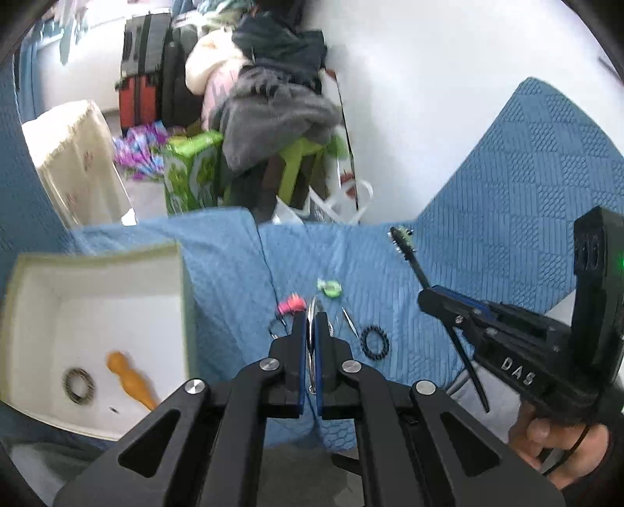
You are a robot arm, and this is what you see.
closest to lens, the surface at (152, 222) or the surface at (192, 148): the surface at (152, 222)
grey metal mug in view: no
depth of the blue quilt seen at (507, 233): 32.9 cm
the green stool camera distance: 68.1 cm
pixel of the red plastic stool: red plastic stool not visible
farther one between the surface at (400, 165) and the surface at (382, 337): the surface at (400, 165)
